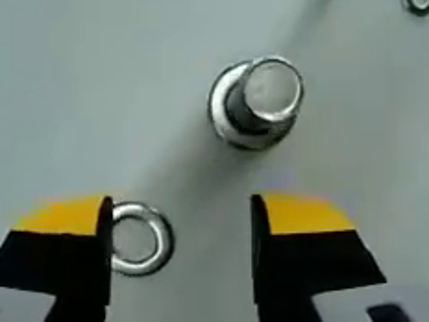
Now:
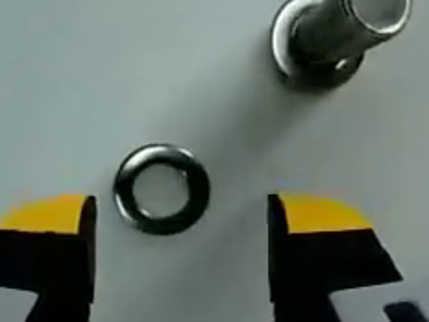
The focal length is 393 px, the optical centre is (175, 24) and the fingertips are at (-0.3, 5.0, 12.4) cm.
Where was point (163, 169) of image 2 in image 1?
[133, 223]
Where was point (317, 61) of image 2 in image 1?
[250, 129]
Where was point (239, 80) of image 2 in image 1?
[192, 141]
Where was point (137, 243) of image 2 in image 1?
[119, 282]
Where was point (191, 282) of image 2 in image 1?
[170, 313]
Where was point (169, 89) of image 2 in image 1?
[132, 155]
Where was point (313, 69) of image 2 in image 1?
[250, 133]
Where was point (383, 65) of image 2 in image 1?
[328, 110]
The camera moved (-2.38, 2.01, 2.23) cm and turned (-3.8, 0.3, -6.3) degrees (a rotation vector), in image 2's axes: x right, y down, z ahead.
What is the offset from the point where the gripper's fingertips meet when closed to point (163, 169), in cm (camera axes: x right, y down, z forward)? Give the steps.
In image 1: (133, 223)
Lens distortion: too large to triangulate
Depth by eye ≈ 14.3 cm
Right of the camera ≈ -0.5 cm
Down from the camera ≈ 5.5 cm
Offset = (right, down, depth) - fingertips = (-0.5, 5.5, 14.3) - (-0.3, 5.0, 12.4) = (-0.2, 0.5, 1.9) cm
Is that point where the fingertips would close? no
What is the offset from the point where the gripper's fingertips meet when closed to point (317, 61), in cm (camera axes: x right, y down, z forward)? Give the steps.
In image 1: (250, 129)
Lens distortion: small
Corrected for the turn = (250, 129) rotated by (3.8, -0.3, 6.3) degrees = (236, 109)
Parallax in x = 236 - 317 = -81 px
Pixels from centre = 236 - 175 = 61 px
Depth = (focal length · move right - pixels from centre · move ahead) / parallax = (393 · (-2.38) - 61 · 2.23) / (-81) = (-935.34 - 136.03) / (-81) = -1071.37 / (-81) = 13.2 cm
Right of the camera ≈ 5.0 cm
Down from the camera ≈ 1.3 cm
Offset = (right, down, depth) - fingertips = (5.0, 1.3, 13.2) - (-0.3, 5.0, 12.4) = (5.3, -3.7, 0.8) cm
Is that point where the fingertips would close? no
